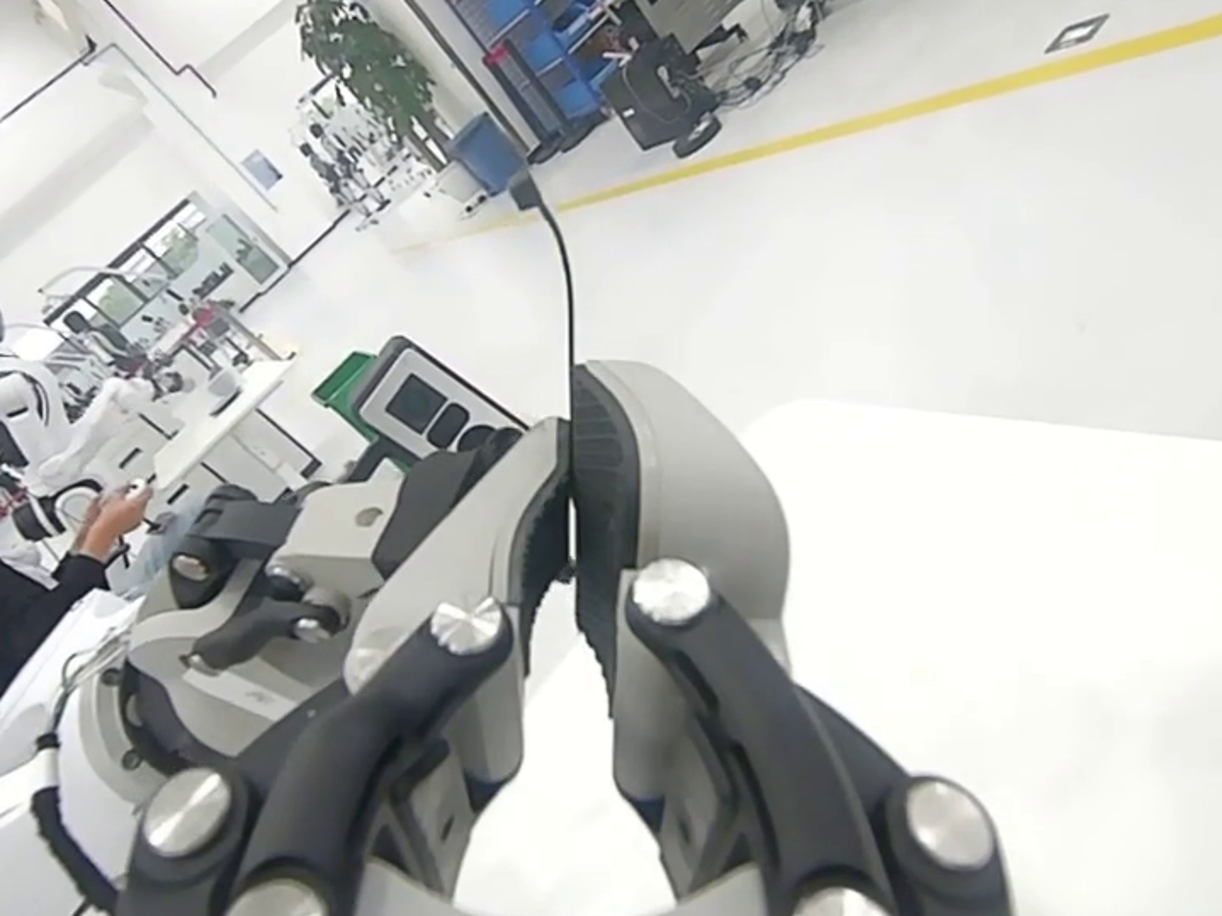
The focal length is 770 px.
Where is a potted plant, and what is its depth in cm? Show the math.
Location: (339, 36)
Edges: (301, 2), (439, 128)
Apparent size = √((439 − 301)² + (128 − 2)²) = 187 px
True size ≈ 121.7 cm
Depth = focal length × true size / apparent size = 770 × 121.7 / 187 = 501.1 cm
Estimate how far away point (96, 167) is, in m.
5.663
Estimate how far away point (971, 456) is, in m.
0.425
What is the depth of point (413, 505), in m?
0.149
